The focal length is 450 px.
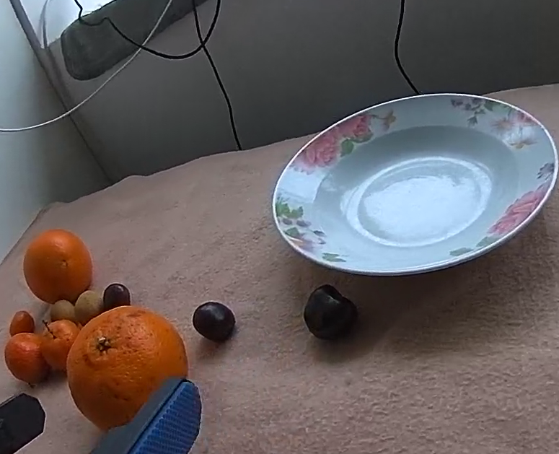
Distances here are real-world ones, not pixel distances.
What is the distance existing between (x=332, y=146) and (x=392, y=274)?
0.482ft

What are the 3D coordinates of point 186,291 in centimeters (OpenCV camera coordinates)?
(-6.6, 4.4, 30.6)

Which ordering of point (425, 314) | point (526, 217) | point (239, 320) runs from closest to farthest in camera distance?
point (526, 217) < point (425, 314) < point (239, 320)

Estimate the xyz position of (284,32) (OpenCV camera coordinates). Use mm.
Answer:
(-3, -224, 483)

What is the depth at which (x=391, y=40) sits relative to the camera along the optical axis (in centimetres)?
46.1

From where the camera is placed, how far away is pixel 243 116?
563 millimetres

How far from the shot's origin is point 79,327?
0.33 metres

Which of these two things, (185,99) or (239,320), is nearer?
(239,320)

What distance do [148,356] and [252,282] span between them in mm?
95

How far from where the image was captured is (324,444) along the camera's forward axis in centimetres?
17.8

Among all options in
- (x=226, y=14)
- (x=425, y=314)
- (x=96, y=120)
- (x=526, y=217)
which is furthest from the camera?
(x=96, y=120)

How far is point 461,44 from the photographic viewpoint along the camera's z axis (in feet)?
1.46

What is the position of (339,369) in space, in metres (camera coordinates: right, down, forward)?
(0.028, 0.069, 0.209)

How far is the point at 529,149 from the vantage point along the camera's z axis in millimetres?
238

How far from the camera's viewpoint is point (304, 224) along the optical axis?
0.27m

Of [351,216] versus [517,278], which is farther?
[351,216]

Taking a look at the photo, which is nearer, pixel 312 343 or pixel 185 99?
pixel 312 343

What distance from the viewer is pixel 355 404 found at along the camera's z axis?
0.614 ft

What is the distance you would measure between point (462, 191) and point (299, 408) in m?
0.17

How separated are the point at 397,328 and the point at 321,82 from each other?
0.37 m

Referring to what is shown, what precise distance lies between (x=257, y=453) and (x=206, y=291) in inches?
5.11

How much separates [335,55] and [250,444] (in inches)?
16.79

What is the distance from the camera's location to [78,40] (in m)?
0.54
